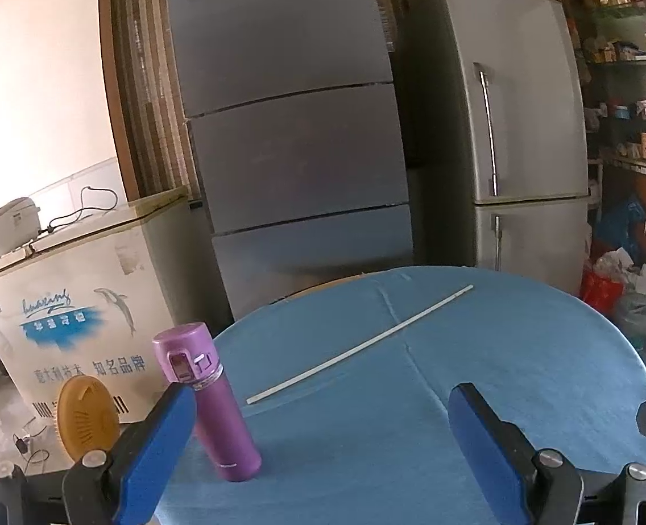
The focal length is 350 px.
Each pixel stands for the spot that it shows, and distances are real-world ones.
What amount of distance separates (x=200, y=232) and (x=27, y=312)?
33.50 inches

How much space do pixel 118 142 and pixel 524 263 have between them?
1.808m

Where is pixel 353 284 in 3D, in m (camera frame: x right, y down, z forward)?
(0.078, 0.056, 0.892)

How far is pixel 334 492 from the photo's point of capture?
13.65 inches

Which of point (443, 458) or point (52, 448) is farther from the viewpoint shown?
point (52, 448)

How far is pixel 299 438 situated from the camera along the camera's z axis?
1.442ft

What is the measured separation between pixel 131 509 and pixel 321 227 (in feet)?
3.014

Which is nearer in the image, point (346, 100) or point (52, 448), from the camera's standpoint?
point (346, 100)

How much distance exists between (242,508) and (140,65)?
6.115ft

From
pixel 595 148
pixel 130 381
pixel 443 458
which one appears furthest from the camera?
pixel 595 148

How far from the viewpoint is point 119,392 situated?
1155 mm

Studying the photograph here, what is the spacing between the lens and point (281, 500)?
0.344m

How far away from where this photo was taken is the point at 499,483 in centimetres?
6.9

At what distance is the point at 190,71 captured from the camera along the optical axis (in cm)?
79.0

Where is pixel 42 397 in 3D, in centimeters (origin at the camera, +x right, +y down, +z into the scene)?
(-131.3, 59.7, 114.5)

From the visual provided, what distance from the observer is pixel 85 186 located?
4.765ft

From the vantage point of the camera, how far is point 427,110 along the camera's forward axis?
1.293 meters
